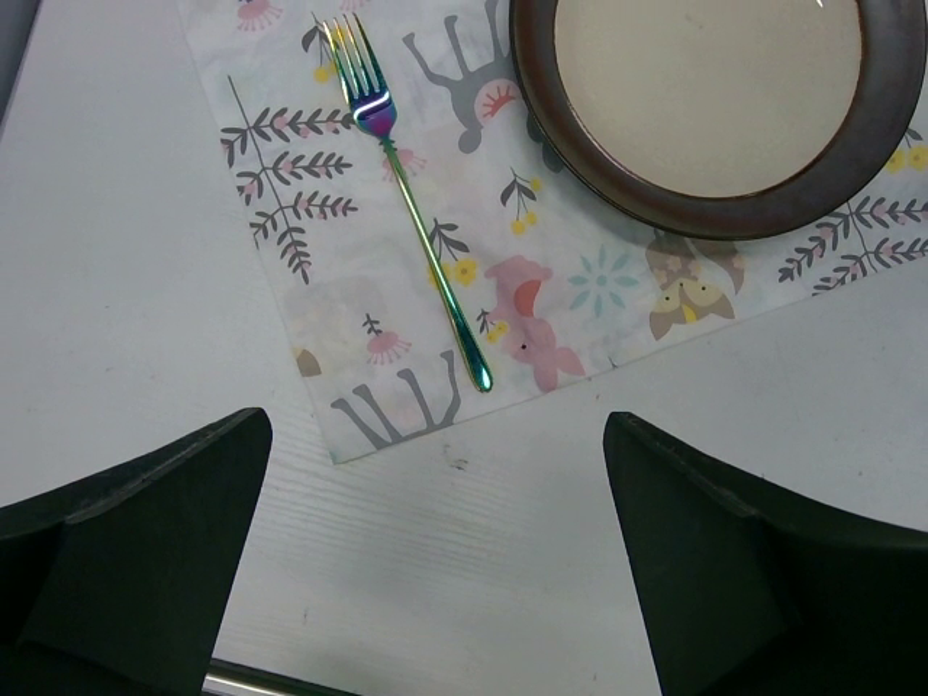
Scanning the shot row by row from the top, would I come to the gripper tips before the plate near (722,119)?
no
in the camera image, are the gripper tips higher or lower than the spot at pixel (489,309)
lower
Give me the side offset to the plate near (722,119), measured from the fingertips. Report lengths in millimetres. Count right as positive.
+155
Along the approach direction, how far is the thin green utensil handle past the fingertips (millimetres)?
110
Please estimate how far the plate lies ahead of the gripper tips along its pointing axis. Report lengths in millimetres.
226
